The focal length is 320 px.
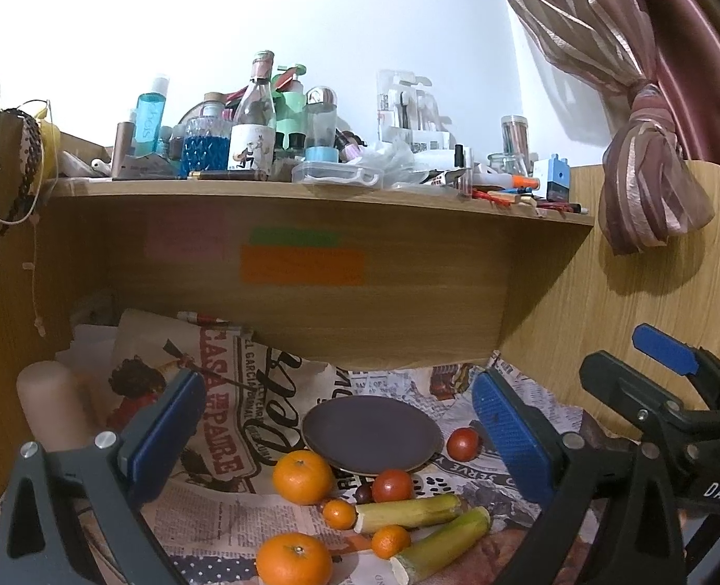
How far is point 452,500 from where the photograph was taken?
27.7cm

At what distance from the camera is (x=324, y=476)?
0.30m

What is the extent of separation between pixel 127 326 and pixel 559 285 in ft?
2.23

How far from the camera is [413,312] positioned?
0.59 meters

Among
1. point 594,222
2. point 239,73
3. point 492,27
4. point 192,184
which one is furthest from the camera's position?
point 492,27

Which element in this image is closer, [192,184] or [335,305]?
[192,184]

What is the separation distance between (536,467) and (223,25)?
702mm

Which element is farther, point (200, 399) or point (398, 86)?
point (398, 86)

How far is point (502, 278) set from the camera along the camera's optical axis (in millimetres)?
624

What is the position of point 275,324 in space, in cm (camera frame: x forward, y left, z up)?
(54.0, 14.5, -5.6)

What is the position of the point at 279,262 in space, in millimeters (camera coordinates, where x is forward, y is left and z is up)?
(519, 132, 50)

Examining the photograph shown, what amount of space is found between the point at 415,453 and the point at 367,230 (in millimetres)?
363

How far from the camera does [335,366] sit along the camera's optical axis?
1.912 feet

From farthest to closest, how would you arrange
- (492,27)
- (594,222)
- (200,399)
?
(492,27) > (594,222) > (200,399)

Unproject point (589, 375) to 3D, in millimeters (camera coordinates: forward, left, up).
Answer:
(110, -100, -37)

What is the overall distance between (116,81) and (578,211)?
831 mm

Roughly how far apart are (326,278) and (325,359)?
0.15 metres

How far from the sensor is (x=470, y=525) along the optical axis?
0.776ft

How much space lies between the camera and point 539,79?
0.50 m

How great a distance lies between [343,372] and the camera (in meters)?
0.57

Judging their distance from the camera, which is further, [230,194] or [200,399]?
[230,194]

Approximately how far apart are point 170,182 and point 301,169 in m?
0.13

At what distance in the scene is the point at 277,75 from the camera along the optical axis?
414mm
